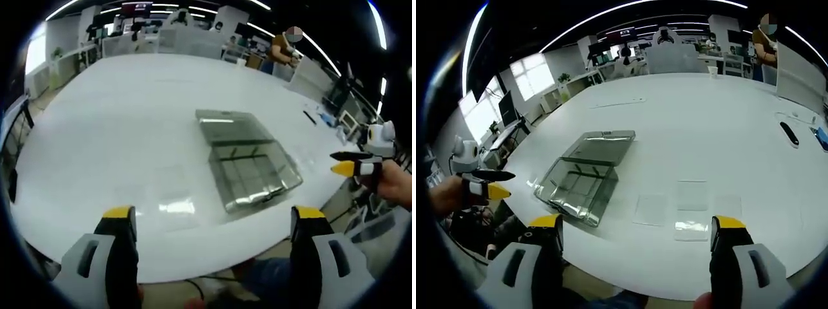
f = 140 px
### Say how far the fixture seen at (581,180) is from the spot at pixel (731,215).
30.9 centimetres

### So how far is the spot at pixel (555,87) from the spot at pixel (668,143)?
472.1 centimetres

### Could you estimate how far the fixture seen at (581,180) is from the camera?
29.4 centimetres

### Estimate the distance from the camera to the spot at pixel (715,96).
45.7 centimetres

### How far back from the lens is the spot at pixel (555,87)?
352.3 centimetres

### Tell me which of the spot at pixel (652,161) and the spot at pixel (731,215) is more distant from the lens.
the spot at pixel (652,161)

### Tell me how far it is between the spot at pixel (617,256) and the spot at pixel (602,75).
258.5 centimetres

### Please compare the spot at pixel (617,256) and the spot at pixel (602,75) and say which is nearer to the camera.
the spot at pixel (617,256)

